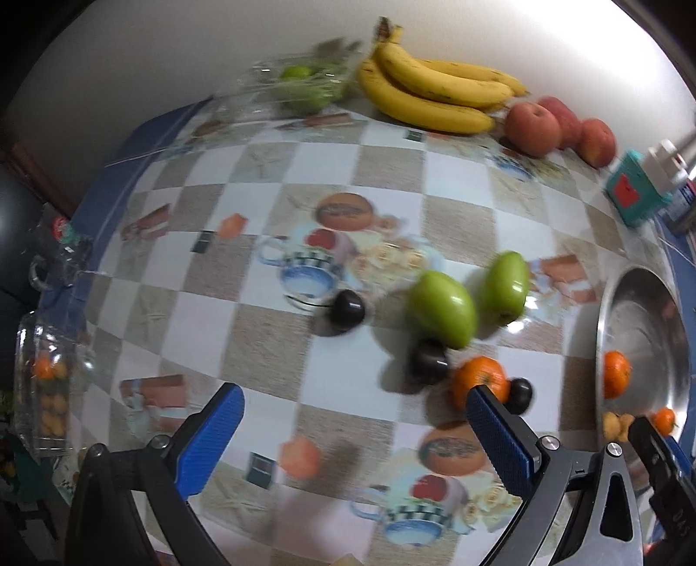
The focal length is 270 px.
For this image, determine the depth of the surface at <199, 382>. No need to be exact.
18 centimetres.

Estimate how far from the lens the surface at <563, 401> is. No need to be exact.
15 centimetres.

Is the surface at <270, 276> at less than 10 centimetres from the camera? (yes/no)
No.

Need to know the nearer one: the surface at <168, 306> or the surface at <400, 400>.
The surface at <400, 400>.

From where this photo was taken, how far away is the surface at <286, 238>? No need to be exact.
21 centimetres.

need distance the surface at <496, 404> to the surface at <270, 276>
No need to be exact.
18 centimetres.

